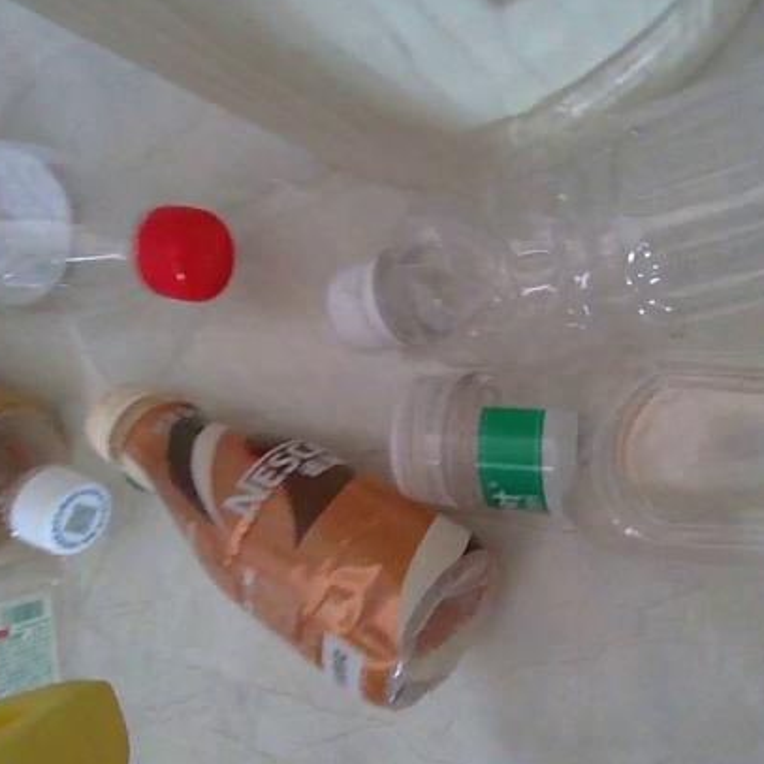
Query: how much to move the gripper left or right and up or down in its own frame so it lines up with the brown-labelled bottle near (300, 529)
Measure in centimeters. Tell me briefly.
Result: The gripper should go 5.4 cm left and 4.7 cm down.
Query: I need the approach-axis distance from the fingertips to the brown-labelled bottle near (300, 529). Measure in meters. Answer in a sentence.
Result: For the fingertips to be even with the brown-labelled bottle near (300, 529), the arm must advance 0.113 m.
